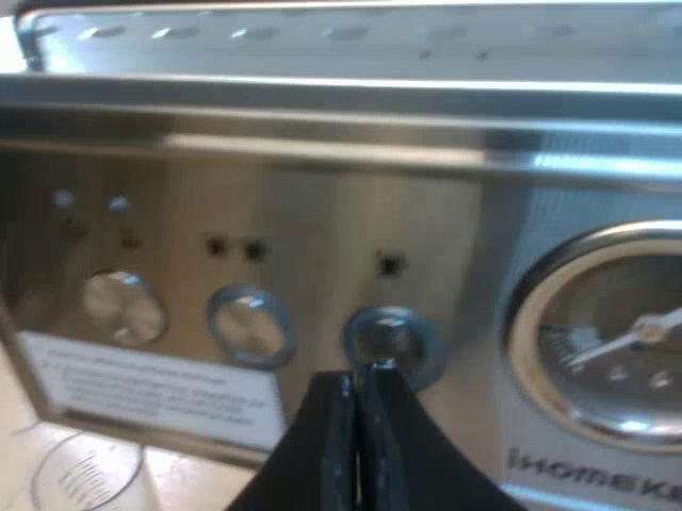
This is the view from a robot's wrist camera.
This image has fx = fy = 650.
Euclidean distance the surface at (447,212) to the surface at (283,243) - 3.1 cm
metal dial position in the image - (123,306)
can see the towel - NO
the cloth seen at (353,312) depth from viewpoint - No cloth in view
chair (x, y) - Not visible
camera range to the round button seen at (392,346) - 12.5 cm
